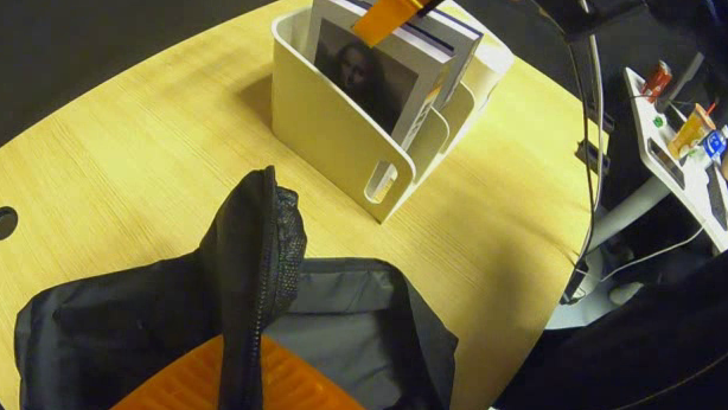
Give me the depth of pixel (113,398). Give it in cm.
25.5cm.
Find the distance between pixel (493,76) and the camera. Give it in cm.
56.2cm.
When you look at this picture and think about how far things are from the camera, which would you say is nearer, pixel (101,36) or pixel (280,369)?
Pixel (280,369).
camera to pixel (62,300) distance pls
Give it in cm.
27.8cm.
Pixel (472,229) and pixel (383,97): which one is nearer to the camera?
Pixel (383,97).
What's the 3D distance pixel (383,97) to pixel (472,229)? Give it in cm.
26.5cm.
